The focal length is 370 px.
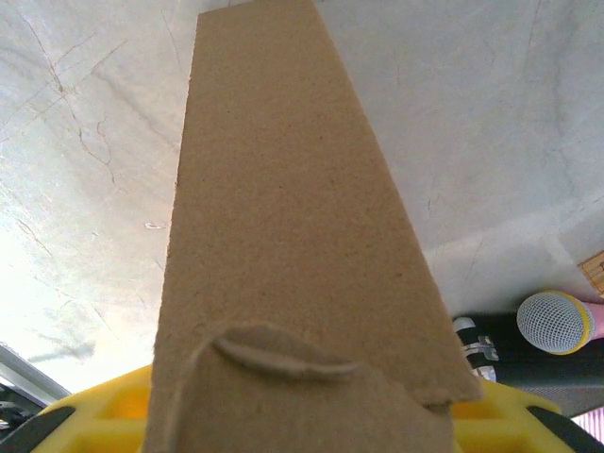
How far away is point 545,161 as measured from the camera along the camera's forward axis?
20.9 cm

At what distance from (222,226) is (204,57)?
69 millimetres

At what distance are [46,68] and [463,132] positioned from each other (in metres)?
0.191

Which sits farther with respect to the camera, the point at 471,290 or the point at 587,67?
the point at 471,290

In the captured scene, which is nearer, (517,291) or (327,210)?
(327,210)

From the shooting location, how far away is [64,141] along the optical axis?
17.2 centimetres

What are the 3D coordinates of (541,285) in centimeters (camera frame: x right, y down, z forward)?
(21.1, 5.0, 31.7)

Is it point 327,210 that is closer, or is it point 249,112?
point 327,210

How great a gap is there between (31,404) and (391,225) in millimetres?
512

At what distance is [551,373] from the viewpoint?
1.040 feet

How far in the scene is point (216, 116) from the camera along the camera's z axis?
0.092 metres

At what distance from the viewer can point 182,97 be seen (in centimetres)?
16.2

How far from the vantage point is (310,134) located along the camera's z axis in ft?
0.273

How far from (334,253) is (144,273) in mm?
223

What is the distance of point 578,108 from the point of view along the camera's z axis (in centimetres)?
18.3

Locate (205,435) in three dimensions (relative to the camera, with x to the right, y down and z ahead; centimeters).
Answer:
(-1.2, 2.7, 4.7)

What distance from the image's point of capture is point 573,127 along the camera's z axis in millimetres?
192
